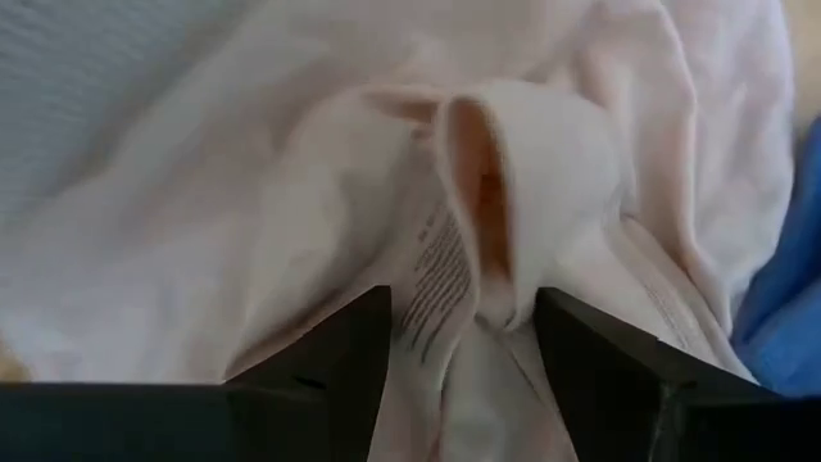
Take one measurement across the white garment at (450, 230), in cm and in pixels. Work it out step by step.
Real size ~ 20.5 cm
Edges: (12, 230), (779, 230)
Size in pixels = 779 - 12 = 767 px
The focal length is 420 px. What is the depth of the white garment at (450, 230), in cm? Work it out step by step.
Distance = focal length * real size / size in pixels = 420 * 20.5 / 767 = 11.2 cm
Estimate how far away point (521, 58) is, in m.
0.114
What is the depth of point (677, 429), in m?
0.053
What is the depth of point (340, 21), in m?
0.117
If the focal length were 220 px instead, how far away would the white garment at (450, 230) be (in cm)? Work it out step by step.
Distance = focal length * real size / size in pixels = 220 * 20.5 / 767 = 5.9 cm
